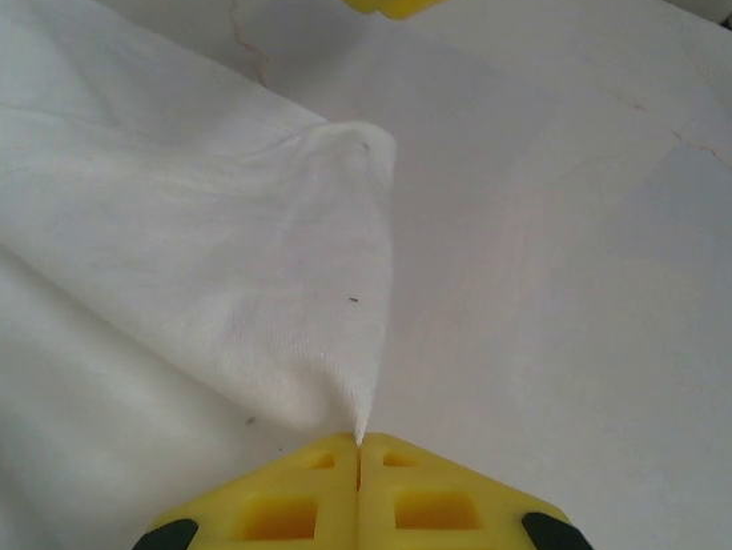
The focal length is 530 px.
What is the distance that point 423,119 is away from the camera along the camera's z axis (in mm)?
200

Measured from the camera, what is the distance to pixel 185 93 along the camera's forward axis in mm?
166

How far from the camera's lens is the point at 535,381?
143 millimetres

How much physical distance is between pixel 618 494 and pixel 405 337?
6.4cm

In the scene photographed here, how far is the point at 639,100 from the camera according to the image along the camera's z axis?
0.880 feet

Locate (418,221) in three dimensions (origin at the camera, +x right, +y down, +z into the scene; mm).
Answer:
(16, -17, 166)

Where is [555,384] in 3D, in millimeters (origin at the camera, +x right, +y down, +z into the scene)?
(52, 30, 144)

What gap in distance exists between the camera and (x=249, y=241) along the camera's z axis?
0.142 meters

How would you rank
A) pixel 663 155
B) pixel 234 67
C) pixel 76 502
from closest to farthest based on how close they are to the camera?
1. pixel 76 502
2. pixel 234 67
3. pixel 663 155

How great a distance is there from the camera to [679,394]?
0.156 m

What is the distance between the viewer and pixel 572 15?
0.308 meters

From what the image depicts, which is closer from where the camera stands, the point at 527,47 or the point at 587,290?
the point at 587,290

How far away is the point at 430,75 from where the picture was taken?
0.220 m

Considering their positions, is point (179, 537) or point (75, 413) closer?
point (179, 537)

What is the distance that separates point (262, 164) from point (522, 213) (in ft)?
0.297

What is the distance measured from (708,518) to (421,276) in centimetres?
9.5

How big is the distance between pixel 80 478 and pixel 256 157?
0.328ft
